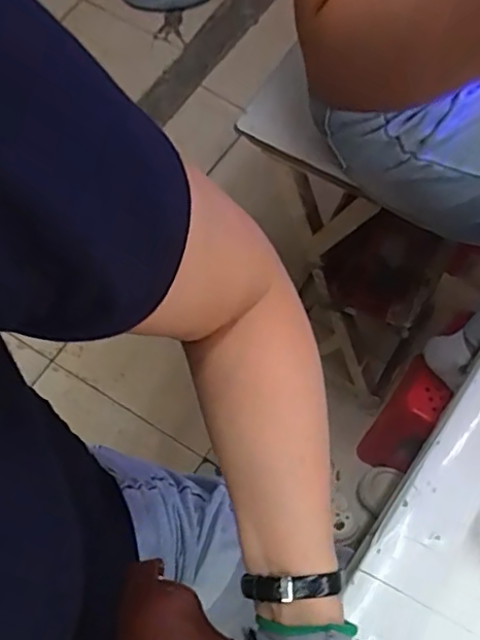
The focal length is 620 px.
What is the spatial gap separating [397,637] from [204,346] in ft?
0.814

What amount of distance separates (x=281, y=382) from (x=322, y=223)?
0.666 metres

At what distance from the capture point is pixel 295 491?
305 mm

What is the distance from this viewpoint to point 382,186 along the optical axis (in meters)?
0.751

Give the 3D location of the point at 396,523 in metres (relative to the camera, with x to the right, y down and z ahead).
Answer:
(0.118, 0.154, 0.436)

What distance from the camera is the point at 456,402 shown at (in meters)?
0.490

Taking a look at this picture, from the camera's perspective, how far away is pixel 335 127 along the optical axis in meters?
0.728

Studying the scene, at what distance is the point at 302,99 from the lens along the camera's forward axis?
873 mm

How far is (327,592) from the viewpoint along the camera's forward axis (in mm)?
289

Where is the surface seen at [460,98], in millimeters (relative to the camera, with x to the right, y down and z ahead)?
(217, -201, 664)

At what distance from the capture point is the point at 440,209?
0.734m

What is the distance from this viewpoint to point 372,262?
1.147 m

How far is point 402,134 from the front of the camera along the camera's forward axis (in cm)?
68.2

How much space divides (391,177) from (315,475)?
484 millimetres

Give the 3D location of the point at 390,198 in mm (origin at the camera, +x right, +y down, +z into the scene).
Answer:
(178, -127, 766)

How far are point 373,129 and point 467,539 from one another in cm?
43.7
